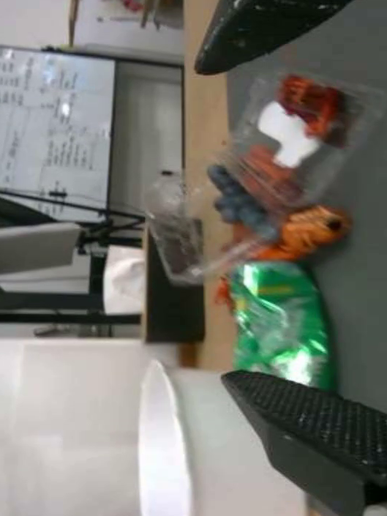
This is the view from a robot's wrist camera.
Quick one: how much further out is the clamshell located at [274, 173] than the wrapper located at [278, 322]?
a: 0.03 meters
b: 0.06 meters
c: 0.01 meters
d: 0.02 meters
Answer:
b: 0.06 meters
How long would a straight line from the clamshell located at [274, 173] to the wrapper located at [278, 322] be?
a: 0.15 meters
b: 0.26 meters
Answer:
a: 0.15 meters
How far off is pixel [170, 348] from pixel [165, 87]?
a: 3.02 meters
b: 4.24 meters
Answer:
a: 3.02 meters
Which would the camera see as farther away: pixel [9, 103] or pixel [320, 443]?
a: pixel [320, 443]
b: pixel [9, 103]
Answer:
b: pixel [9, 103]
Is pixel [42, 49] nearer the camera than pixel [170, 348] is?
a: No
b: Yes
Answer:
a: No
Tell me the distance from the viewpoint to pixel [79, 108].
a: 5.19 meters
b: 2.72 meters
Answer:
b: 2.72 meters
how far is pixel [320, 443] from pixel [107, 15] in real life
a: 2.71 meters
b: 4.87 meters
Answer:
a: 2.71 meters
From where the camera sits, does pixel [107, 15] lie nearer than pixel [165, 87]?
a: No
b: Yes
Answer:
b: Yes
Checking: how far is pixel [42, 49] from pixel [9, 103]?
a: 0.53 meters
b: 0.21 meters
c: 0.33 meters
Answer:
a: 0.53 meters
